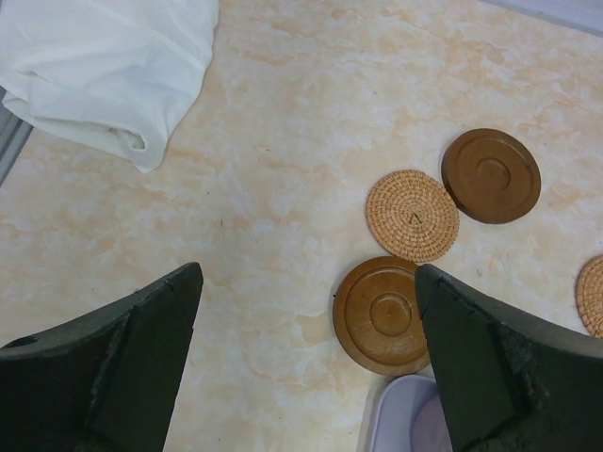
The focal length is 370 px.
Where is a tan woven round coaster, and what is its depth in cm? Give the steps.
Position in the image: (411, 209)
Edges: (378, 181), (447, 250)
Size in the image = √((447 − 378)² + (250 − 181)²) = 98 px
Real size ≈ 9.8 cm
Distance = focal length × real size ÷ size in the image = 370 × 9.8 ÷ 98 = 37.0 cm
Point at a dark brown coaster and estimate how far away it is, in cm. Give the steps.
Position in the image: (491, 174)
Edges: (464, 134), (519, 218)
Size in the image = √((519 − 464)² + (218 − 134)²) = 100 px
Real size ≈ 10.7 cm
Distance = focal length × real size ÷ size in the image = 370 × 10.7 ÷ 100 = 39.6 cm
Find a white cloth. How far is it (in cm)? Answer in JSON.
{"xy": [105, 74], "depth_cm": 36.6}
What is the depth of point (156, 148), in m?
0.35
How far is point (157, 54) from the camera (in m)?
0.38
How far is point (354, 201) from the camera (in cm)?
38.0
